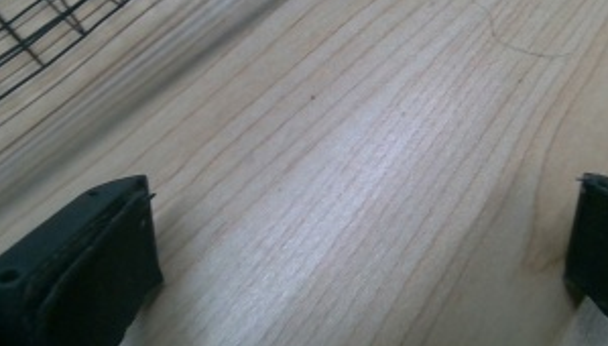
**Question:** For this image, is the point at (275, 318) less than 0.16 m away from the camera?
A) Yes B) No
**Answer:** A

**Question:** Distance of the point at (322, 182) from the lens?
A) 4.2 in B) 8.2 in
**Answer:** A

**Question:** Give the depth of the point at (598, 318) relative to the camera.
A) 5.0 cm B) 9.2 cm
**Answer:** B

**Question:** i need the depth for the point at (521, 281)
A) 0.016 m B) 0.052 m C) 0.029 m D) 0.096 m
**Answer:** D

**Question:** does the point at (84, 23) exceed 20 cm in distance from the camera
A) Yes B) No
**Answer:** B

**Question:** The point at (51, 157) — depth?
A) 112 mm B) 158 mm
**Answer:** A

